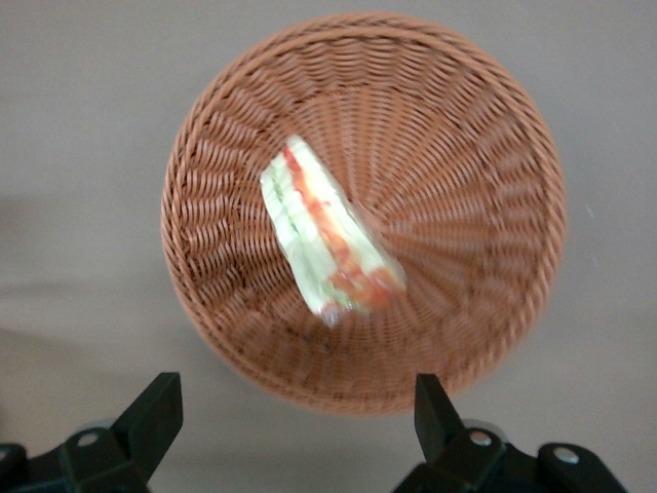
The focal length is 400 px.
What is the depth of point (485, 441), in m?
0.101
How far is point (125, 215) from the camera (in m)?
0.348
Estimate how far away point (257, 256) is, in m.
0.341
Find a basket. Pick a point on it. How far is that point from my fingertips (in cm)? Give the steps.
Where the fingertips would meet: pixel (301, 379), depth ≈ 16.3 cm
Basket: pixel (493, 155), depth ≈ 30.4 cm
Forward = object depth − fingertip depth = 30.4 − 16.3 = 14.1 cm
Right of the fingertips ≈ 13.6 cm
Down from the fingertips ≈ -12.6 cm
Total distance = √(forward² + right² + down²) = √(14.1² + 13.6² + (-12.6)²) = 23.3 cm
